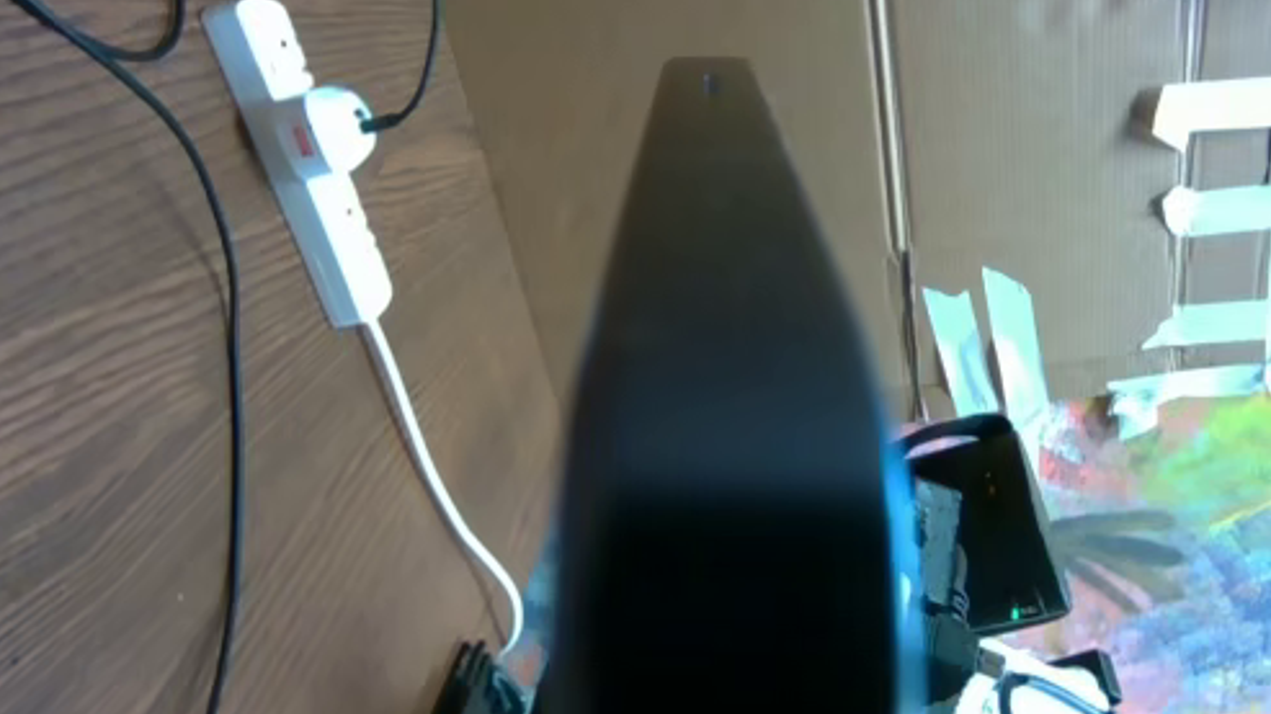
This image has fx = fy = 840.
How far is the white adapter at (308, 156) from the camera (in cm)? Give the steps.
Physical size: about 6.4 cm
Endpoints: (269, 174), (364, 133)
Size in pixels = sqrt((364 - 269)^2 + (174 - 133)^2) = 103 px
Distance = focal length * physical size / size in pixels = 840 * 6.4 / 103 = 52.2 cm
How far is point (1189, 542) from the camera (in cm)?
113.6
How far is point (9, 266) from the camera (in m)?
0.34
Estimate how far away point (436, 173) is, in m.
0.78
